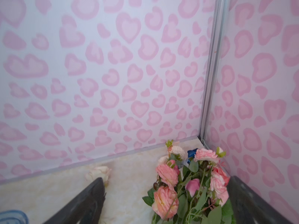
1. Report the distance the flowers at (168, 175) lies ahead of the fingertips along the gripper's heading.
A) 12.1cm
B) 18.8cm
B)
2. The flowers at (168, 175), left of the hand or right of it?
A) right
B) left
A)
